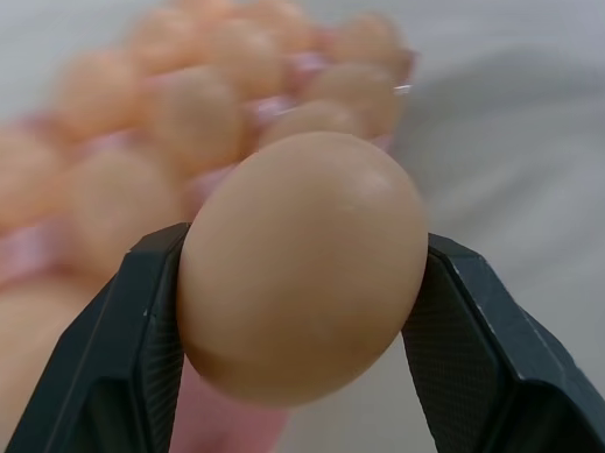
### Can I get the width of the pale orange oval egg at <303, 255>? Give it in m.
0.040 metres.

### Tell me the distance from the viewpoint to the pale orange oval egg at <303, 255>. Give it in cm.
7.2 centimetres.

